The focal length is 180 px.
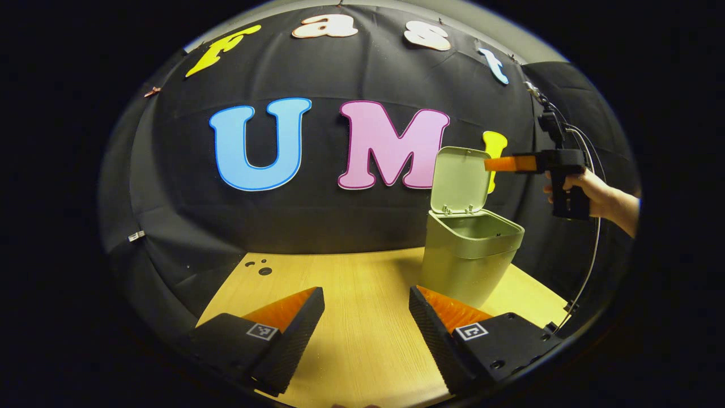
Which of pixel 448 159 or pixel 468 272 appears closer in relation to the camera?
pixel 468 272

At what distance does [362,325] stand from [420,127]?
65.4 centimetres

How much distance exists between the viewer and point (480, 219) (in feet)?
1.484

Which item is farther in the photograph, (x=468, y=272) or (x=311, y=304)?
(x=468, y=272)

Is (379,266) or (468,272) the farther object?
(379,266)

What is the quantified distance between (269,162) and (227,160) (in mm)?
138

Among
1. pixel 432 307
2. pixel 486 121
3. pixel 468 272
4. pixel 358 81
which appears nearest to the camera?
pixel 432 307

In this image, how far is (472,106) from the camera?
0.479 meters

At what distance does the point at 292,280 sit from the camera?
0.533m

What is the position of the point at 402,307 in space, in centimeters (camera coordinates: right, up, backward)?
(11.3, -31.6, -42.8)

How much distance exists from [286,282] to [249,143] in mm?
502

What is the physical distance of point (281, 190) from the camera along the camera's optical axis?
1.631 ft

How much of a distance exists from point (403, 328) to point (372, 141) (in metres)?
0.575

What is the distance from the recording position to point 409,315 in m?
0.395

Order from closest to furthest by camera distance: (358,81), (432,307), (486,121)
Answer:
(432,307), (358,81), (486,121)

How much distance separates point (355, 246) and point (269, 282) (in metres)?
0.352

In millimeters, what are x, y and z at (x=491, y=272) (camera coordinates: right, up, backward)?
(291, -167, -309)

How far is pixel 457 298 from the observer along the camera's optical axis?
33.6 centimetres

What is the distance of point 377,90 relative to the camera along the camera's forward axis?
1.373ft

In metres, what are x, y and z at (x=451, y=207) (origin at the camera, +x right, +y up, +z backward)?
(0.243, 0.003, -0.456)

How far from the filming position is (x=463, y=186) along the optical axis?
439 millimetres

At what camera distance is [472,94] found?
18.05 inches

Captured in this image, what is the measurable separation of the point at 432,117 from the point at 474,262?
48.3 centimetres
